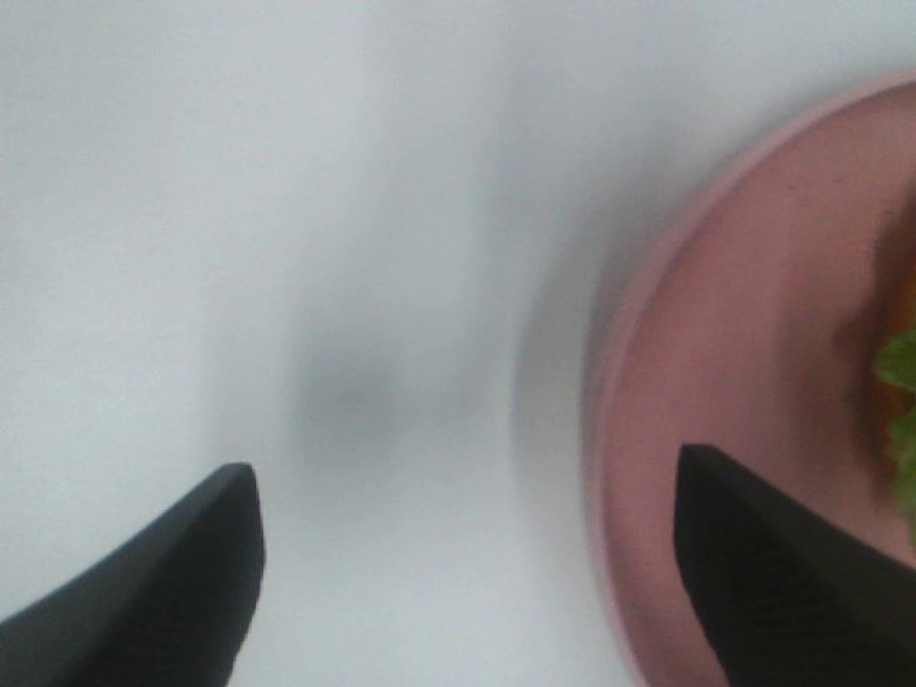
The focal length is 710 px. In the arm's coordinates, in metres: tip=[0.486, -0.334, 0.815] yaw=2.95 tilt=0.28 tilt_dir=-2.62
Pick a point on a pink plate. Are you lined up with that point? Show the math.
Pink plate: pixel (736, 347)
Spot straight below the gripper: (400, 395)
Gap right in the image ≈ 0.087 m
Gap up in the image ≈ 0.013 m
Image right, in the arm's axes = (cos(yaw), sin(yaw)) = (cos(2.95), sin(2.95)) = (-0.982, 0.190)
Image up, in the arm's axes = (-sin(yaw), cos(yaw)) = (-0.190, -0.982)
Move = gap right × image right + gap up × image up = 0.087 × (-0.982, 0.190) + 0.013 × (-0.190, -0.982) = (-0.088, 0.004) m
Target = tip + move = (0.486, -0.334) + (-0.088, 0.004) = (0.398, -0.330) m
Length of the move = √((-0.088)² + 0.004²) = 0.088 m
Lined up (within 0.02 m)? 0.088 ≥ 0.02, so no
